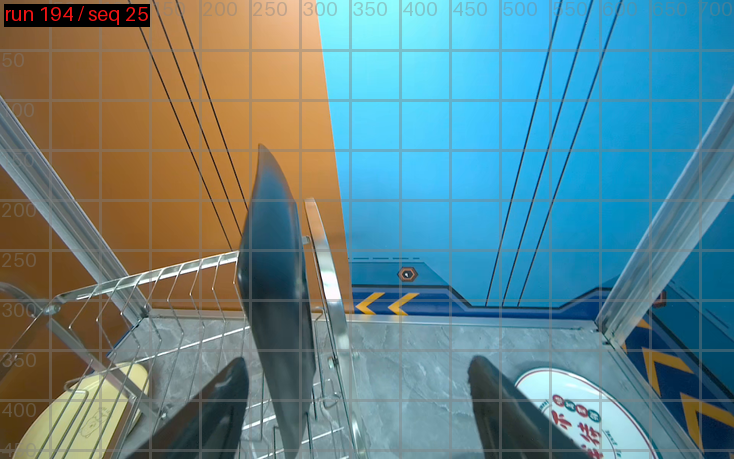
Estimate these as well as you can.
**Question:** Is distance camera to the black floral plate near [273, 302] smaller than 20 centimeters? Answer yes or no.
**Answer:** yes

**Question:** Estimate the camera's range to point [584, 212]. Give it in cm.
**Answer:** 47.6 centimeters

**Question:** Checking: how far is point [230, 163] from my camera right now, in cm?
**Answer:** 49.3 centimeters

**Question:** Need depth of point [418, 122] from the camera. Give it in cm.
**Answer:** 42.3 centimeters

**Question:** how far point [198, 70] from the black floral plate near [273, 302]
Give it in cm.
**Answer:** 45.0 centimeters

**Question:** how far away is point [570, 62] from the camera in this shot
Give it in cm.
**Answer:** 36.4 centimeters

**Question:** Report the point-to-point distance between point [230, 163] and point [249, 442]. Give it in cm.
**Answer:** 47.2 centimeters

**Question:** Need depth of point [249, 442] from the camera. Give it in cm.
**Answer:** 45.1 centimeters

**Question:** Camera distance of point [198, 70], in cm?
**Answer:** 41.3 centimeters

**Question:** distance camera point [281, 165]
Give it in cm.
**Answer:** 48.4 centimeters

